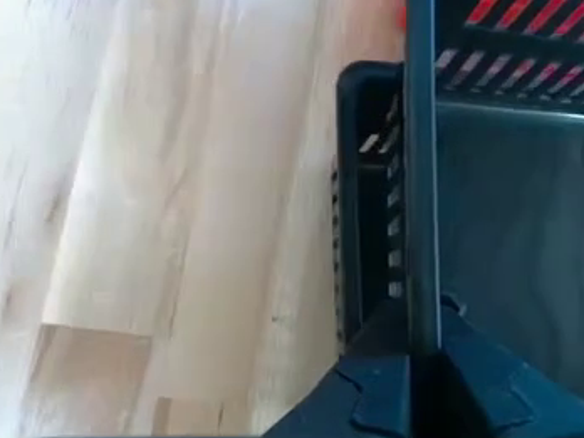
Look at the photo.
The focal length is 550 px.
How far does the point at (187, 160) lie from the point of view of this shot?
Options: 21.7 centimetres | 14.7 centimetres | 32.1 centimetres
21.7 centimetres
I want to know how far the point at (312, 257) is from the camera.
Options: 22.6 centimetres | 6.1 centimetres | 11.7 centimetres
22.6 centimetres
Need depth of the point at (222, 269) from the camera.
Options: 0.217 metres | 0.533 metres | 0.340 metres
0.217 metres
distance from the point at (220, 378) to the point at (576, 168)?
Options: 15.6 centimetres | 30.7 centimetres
15.6 centimetres
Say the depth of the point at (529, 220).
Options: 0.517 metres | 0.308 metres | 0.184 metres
0.184 metres
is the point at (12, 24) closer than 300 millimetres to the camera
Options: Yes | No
Yes
